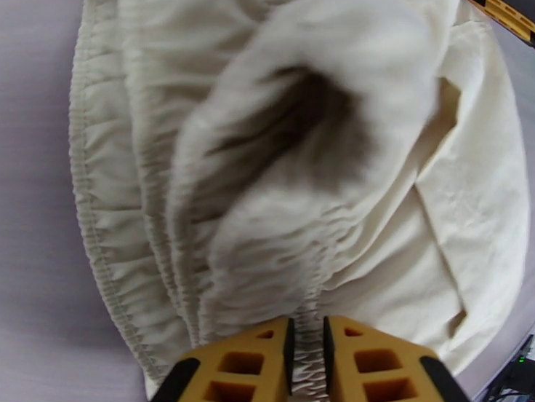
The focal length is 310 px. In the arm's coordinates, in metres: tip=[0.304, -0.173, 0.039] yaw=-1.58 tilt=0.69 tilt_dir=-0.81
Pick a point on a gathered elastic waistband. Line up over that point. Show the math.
Gathered elastic waistband: at (309, 363)
Spot straight below the gripper: (304, 335)
Offset right in the picture ~ 0.001 m
Offset up in the picture ~ -0.011 m
Picture right, in the arm's axes = (cos(yaw), sin(yaw)) = (cos(-1.58), sin(-1.58)) = (-0.009, -1.000)
Picture up, in the arm's axes = (-sin(yaw), cos(yaw)) = (1.000, -0.009)
Move = offset right * picture right + offset up * picture up = 0.001 * (-0.009, -1.000) + (-0.011) * (1.000, -0.009) = (-0.011, -0.001) m
Target = tip + move = (0.304, -0.173) + (-0.011, -0.001) = (0.293, -0.174) m
Length of the move = sqrt((-0.011)**2 + (-0.001)**2) = 0.011 m
Lined up before moving (within 0.02 m)? 0.011 < 0.02, so yes
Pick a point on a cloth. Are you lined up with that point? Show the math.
Cloth: at (288, 151)
Spot straight below the gripper: (304, 335)
Offset right in the picture ~ -0.003 m
Offset up in the picture ~ 0.058 m
Picture right, in the arm's axes = (cos(yaw), sin(yaw)) = (cos(-1.58), sin(-1.58)) = (-0.009, -1.000)
Picture up, in the arm's axes = (-sin(yaw), cos(yaw)) = (1.000, -0.009)
Move = offset right * picture right + offset up * picture up = -0.003 * (-0.009, -1.000) + 0.058 * (1.000, -0.009) = (0.058, 0.002) m
Target = tip + move = (0.304, -0.173) + (0.058, 0.002) = (0.362, -0.171) m
Length of the move = sqrt(0.058**2 + 0.002**2) = 0.058 m
Lined up (within 0.02 m)? 0.058 >= 0.02, so no
